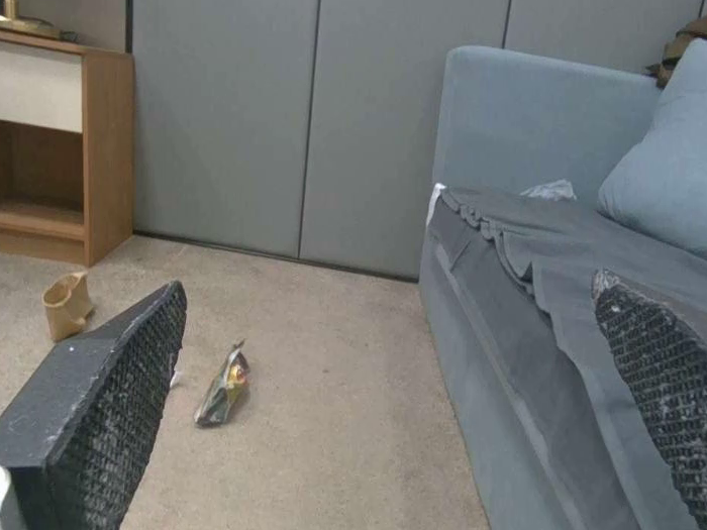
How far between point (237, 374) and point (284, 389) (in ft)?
0.32

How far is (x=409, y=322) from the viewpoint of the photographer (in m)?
1.25

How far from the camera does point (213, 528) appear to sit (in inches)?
22.94

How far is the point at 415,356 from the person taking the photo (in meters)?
1.10

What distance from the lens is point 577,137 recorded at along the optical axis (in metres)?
1.27

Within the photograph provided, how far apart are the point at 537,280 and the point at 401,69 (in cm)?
87.4

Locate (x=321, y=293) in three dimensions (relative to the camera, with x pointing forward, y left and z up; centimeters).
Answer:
(128.5, 8.2, -5.5)

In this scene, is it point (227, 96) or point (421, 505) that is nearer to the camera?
point (421, 505)

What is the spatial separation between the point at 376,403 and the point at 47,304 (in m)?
0.60

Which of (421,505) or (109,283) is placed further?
(109,283)

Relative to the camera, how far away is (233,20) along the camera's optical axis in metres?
1.32

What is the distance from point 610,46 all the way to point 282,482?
1267 mm

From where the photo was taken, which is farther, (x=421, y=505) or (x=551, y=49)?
(x=551, y=49)

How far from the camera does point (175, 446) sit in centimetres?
68.4

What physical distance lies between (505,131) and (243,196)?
0.73 m

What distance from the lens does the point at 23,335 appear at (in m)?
0.87

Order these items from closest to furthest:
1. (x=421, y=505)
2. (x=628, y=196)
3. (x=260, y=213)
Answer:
(x=421, y=505), (x=628, y=196), (x=260, y=213)

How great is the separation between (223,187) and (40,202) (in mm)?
475

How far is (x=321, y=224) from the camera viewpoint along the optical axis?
4.820 feet

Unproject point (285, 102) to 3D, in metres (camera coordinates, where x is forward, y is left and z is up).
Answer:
(1.380, 0.188, 0.336)

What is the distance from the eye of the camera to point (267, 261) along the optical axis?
1.41 meters

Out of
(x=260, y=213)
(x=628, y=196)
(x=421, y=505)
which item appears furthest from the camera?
(x=260, y=213)

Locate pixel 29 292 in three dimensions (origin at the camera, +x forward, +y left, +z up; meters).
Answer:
(1.012, 0.666, -0.042)
